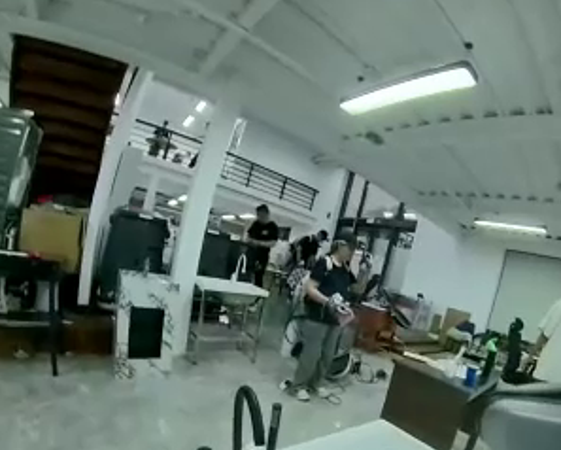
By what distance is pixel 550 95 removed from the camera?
158.1 cm

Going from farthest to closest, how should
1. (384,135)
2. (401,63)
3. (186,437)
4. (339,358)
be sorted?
(384,135) > (339,358) > (401,63) > (186,437)

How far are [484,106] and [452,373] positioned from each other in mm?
2291

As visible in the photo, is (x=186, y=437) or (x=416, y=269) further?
(x=416, y=269)

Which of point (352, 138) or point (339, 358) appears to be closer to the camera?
point (339, 358)

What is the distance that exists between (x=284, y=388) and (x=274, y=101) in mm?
3051

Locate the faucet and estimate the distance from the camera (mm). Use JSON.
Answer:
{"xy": [238, 432], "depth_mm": 652}

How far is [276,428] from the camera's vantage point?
691 millimetres

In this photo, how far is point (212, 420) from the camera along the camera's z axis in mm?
1767

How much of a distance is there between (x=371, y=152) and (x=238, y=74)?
76.56 inches

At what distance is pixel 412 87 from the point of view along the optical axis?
75.68 inches

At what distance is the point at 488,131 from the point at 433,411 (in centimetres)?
245.9

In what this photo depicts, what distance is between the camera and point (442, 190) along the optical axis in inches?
168.74

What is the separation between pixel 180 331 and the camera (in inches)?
112.08

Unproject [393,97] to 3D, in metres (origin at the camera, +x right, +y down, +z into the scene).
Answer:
(0.788, -1.022, 2.130)

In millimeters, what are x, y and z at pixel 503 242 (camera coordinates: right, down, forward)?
(4109, 77, 4382)

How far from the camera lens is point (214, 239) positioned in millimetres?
3426

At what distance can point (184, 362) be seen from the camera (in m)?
2.693
